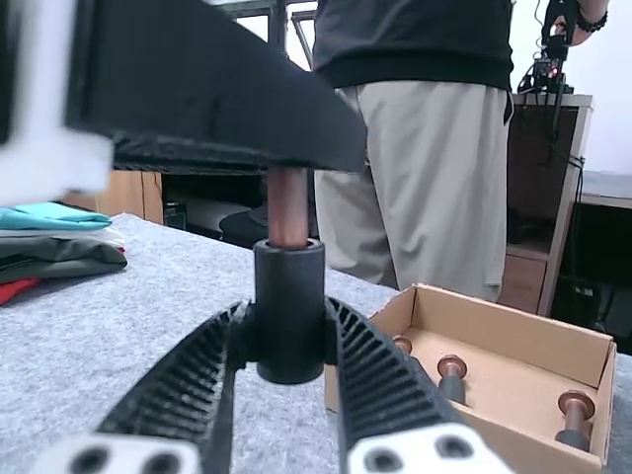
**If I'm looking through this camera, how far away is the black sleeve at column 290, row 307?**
121 millimetres

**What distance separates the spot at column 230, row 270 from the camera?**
499 millimetres

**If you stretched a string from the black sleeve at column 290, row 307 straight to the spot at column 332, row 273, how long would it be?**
385 millimetres

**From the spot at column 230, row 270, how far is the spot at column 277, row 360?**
384 millimetres

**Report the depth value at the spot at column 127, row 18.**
60 millimetres

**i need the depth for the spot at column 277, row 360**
123 millimetres

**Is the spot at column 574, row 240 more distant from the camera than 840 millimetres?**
yes

